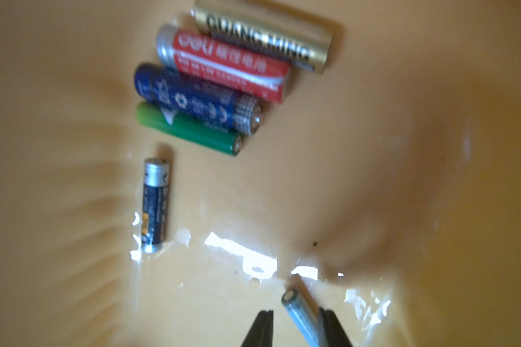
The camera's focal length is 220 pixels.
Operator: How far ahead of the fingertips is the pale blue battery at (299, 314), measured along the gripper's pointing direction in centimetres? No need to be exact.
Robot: 1
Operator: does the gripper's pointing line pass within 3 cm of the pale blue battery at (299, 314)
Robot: yep
